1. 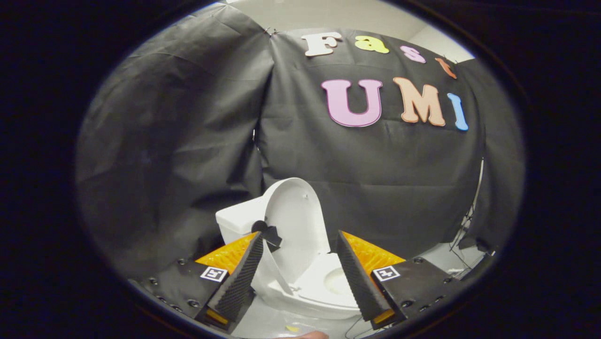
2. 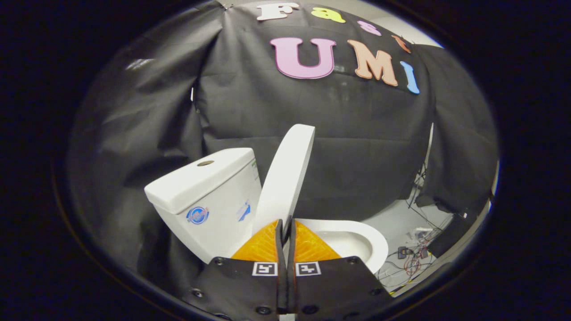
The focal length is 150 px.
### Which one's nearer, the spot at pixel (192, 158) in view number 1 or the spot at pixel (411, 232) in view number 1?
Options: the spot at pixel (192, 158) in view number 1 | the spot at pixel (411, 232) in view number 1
the spot at pixel (192, 158) in view number 1

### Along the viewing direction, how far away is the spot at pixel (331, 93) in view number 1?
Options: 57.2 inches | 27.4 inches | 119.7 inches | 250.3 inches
27.4 inches

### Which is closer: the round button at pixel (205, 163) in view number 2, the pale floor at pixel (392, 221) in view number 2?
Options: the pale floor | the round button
the round button

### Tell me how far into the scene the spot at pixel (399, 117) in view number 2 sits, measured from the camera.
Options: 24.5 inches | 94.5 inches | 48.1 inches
24.5 inches

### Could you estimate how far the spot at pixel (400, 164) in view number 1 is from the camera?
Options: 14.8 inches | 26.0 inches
26.0 inches

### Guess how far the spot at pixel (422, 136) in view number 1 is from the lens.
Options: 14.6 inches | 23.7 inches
23.7 inches

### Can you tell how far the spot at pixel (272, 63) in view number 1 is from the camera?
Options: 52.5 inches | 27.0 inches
27.0 inches

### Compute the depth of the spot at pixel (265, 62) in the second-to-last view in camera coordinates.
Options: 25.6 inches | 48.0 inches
25.6 inches

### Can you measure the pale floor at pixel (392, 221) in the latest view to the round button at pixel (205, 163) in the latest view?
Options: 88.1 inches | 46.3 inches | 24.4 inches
46.3 inches

